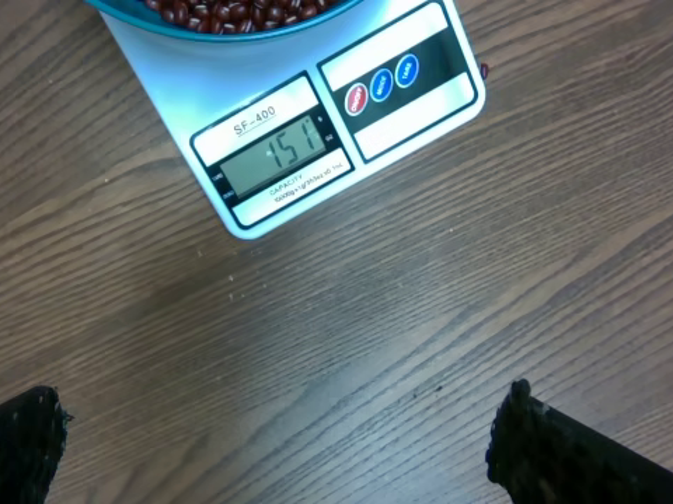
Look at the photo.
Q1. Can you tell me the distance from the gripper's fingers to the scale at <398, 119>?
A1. around 18.3 centimetres

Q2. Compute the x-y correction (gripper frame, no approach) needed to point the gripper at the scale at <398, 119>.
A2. 5.8 centimetres to the right; 3.1 centimetres up

